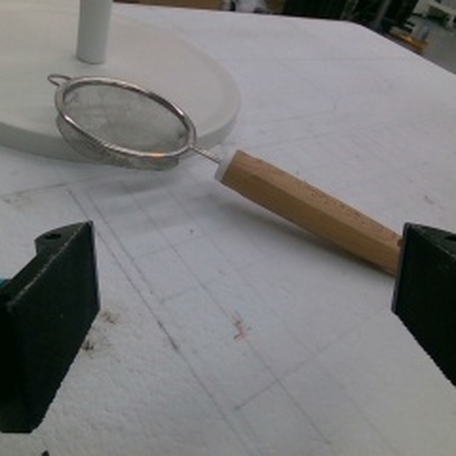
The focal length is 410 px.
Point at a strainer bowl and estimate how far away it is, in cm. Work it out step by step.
Location: (122, 122)
Endpoints: (58, 114), (194, 133)
Size in pixels = sqrt((194 - 58)**2 + (133 - 114)**2) = 137 px
True size ~ 7.0 cm
Distance from the camera = focal length * true size / size in pixels = 410 * 7.0 / 137 = 20.9 cm
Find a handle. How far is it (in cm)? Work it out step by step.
Location: (314, 208)
Endpoints: (302, 227), (322, 192)
Size in pixels = sqrt((322 - 302)**2 + (227 - 192)**2) = 40 px
True size ~ 2.0 cm
Distance from the camera = focal length * true size / size in pixels = 410 * 2.0 / 40 = 20.5 cm
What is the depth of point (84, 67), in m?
0.269
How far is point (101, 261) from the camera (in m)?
0.169
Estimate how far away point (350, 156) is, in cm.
29.8
